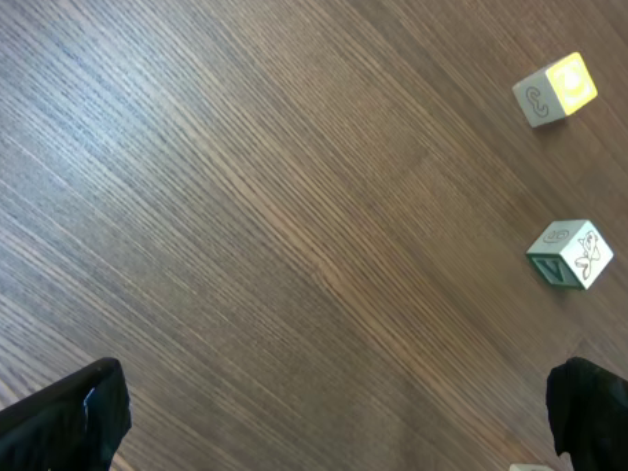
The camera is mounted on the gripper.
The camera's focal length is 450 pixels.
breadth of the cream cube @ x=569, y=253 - 0.042 m
